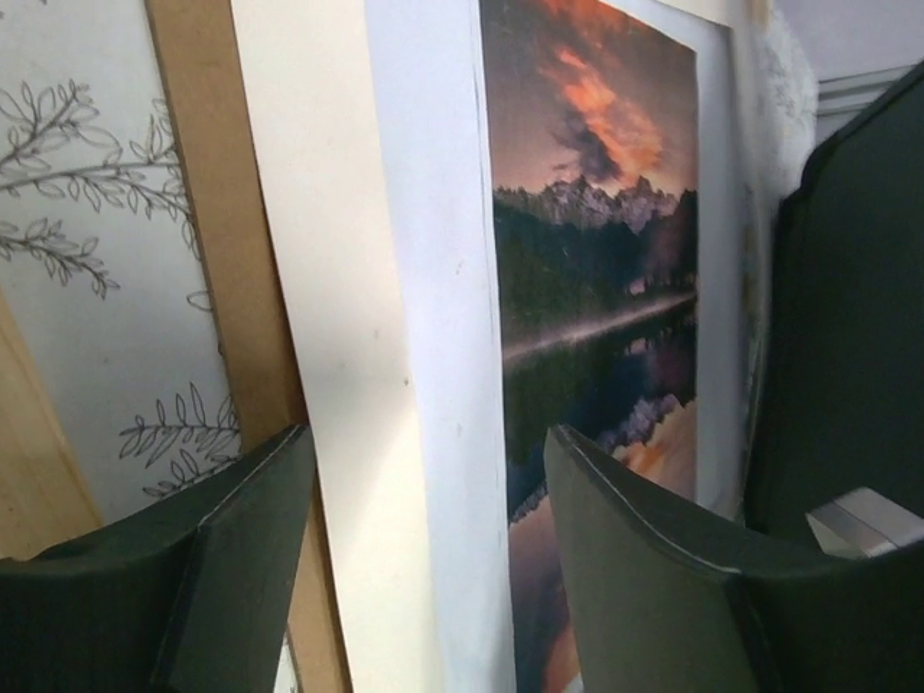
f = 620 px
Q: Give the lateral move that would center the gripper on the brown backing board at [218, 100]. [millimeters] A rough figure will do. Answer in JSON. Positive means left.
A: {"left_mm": 45}
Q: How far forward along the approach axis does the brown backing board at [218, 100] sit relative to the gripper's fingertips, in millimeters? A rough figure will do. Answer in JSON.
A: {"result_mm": 44}
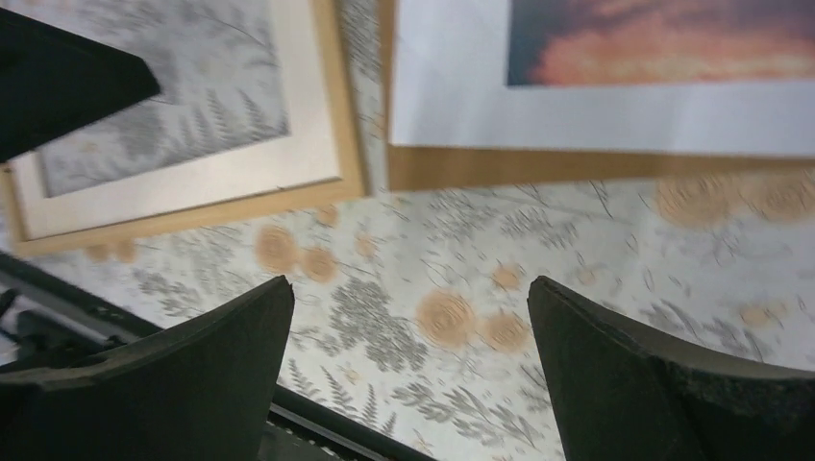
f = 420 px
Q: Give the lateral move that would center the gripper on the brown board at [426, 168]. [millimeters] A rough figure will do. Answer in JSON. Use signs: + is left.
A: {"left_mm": -11}
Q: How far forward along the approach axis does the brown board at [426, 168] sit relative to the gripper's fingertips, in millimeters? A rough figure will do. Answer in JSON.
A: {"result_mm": 133}
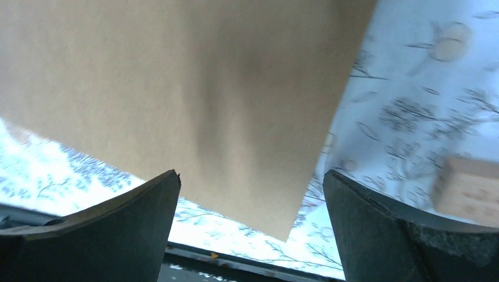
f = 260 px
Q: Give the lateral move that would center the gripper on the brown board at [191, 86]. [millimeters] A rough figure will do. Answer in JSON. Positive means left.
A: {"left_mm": 37}
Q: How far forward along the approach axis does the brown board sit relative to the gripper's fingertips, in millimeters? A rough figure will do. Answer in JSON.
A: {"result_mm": 47}
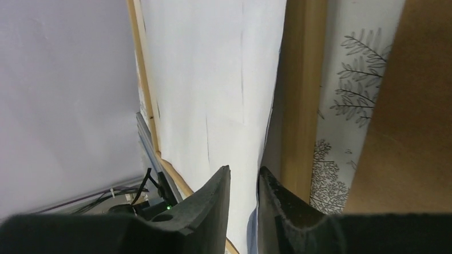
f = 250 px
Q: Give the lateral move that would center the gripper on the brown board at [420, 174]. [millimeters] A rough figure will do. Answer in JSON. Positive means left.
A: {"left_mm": -78}
